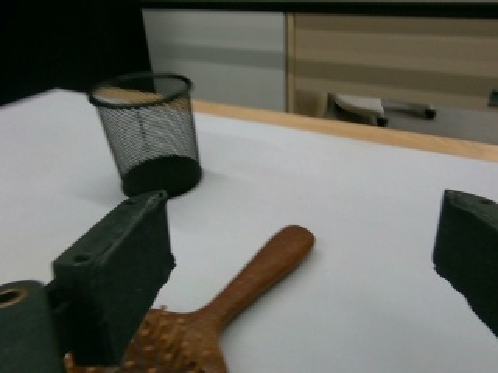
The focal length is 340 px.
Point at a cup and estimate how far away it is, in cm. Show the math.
Pixel: (157, 171)
Edge pixels: (107, 140), (195, 130)
Apparent size = √((195 − 107)² + (140 − 130)²) = 89 px
True size ≈ 7.6 cm
Distance = focal length × true size / apparent size = 340 × 7.6 / 89 = 29.0 cm
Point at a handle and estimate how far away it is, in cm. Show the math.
Pixel: (284, 252)
Edge pixels: (247, 264), (269, 286)
Apparent size = √((269 − 247)² + (286 − 264)²) = 31 px
True size ≈ 2.1 cm
Distance = focal length × true size / apparent size = 340 × 2.1 / 31 = 23.0 cm
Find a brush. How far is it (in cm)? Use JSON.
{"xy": [173, 345], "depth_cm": 17.5}
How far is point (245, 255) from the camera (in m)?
0.26
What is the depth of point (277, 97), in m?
1.58
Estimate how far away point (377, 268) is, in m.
0.24
